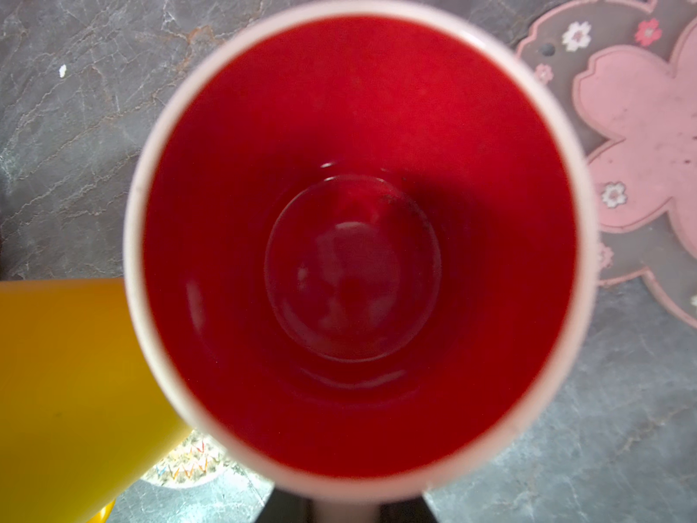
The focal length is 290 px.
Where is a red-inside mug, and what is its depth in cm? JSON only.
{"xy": [361, 251], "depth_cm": 12.6}
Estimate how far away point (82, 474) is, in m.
0.080
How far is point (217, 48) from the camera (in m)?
0.168
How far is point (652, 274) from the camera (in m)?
0.126
